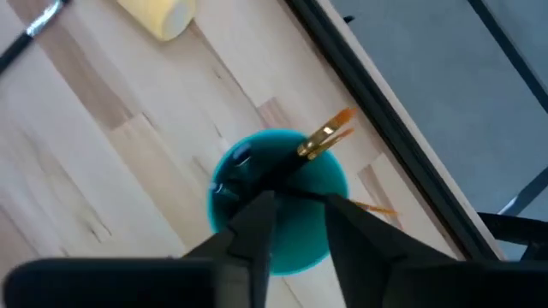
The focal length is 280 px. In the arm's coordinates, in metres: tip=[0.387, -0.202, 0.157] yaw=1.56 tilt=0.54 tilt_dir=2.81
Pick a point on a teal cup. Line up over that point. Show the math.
Teal cup: pixel (287, 205)
Where the gripper would land: (253, 198)
Error right in the image ≈ 0.014 m
Error up in the image ≈ -0.005 m
Image right, in the arm's axes = (cos(yaw), sin(yaw)) = (cos(1.56), sin(1.56)) = (0.011, 1.000)
Image up, in the arm's axes = (-sin(yaw), cos(yaw)) = (-1.000, 0.011)
Move = error right * image right + error up * image up = 0.014 * (0.011, 1.000) + (-0.005) * (-1.000, 0.011) = (0.005, 0.014) m
Target = tip + move = (0.387, -0.202) + (0.005, 0.014) = (0.392, -0.188) m
Length of the move = sqrt(0.005^2 + 0.014^2) = 0.015 m
Lined up before moving (within 0.02 m)? 0.015 < 0.02, so yes
